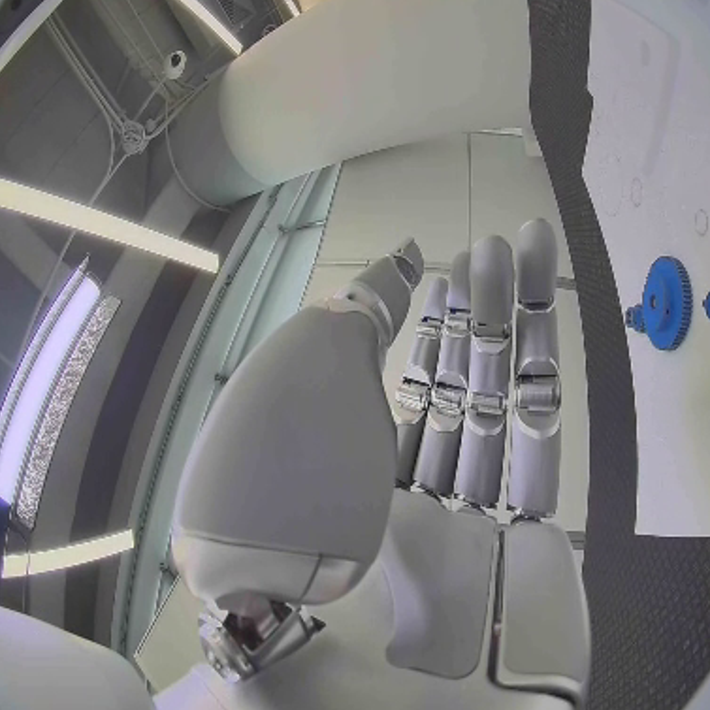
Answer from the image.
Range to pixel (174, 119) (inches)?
51.0 inches
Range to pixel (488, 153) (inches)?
49.6 inches
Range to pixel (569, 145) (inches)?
10.7 inches
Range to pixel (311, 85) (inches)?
38.7 inches
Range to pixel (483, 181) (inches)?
47.4 inches
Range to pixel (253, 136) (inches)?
48.9 inches
